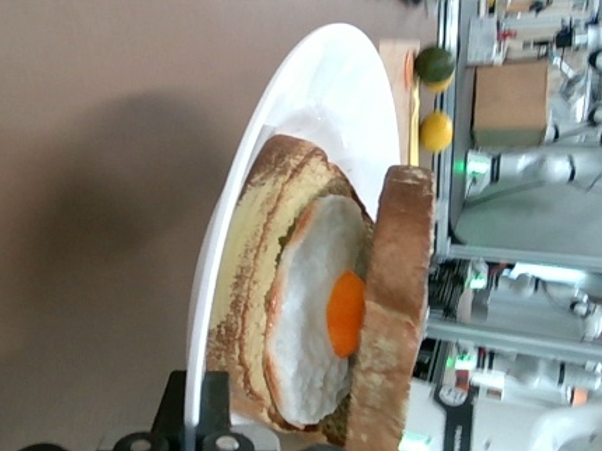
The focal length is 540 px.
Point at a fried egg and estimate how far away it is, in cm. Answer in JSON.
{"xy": [315, 317], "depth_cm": 20.0}
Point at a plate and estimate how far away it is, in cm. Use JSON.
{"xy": [328, 97], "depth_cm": 24.0}
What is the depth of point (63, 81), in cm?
21.7
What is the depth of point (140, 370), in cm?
27.8
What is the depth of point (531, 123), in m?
2.661
